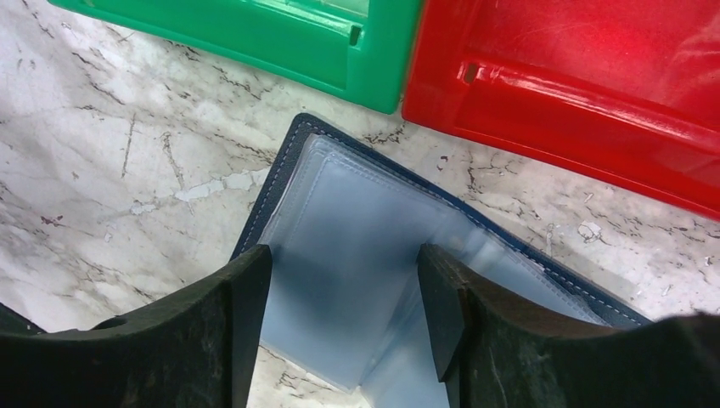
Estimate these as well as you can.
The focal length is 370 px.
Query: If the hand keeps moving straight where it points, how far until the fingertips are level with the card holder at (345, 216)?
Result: About 0.008 m along the axis.
